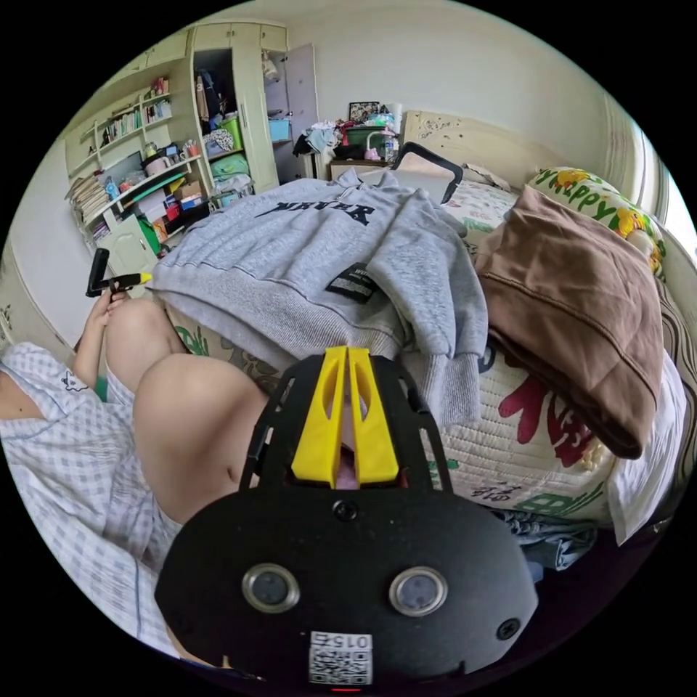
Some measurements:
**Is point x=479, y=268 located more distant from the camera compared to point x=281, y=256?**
No.

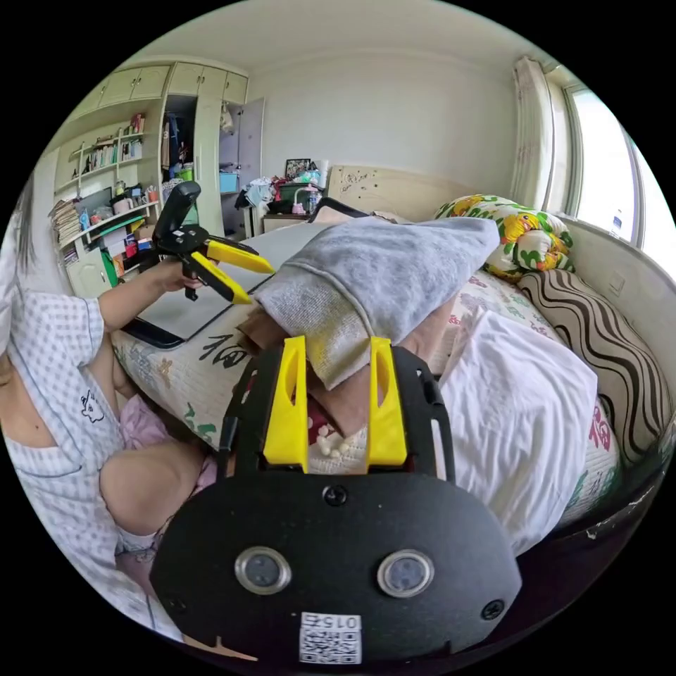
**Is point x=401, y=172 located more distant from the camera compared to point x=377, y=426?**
Yes.

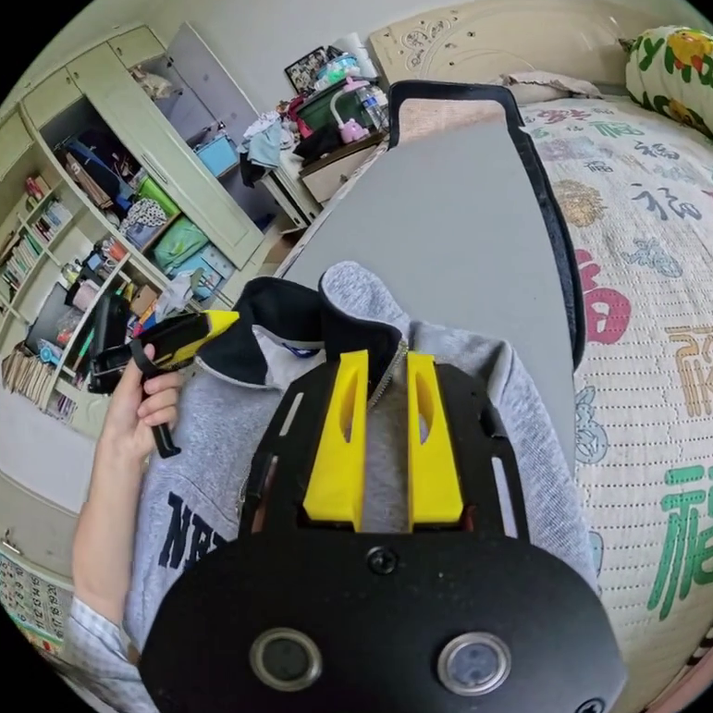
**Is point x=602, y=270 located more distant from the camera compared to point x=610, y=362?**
Yes.

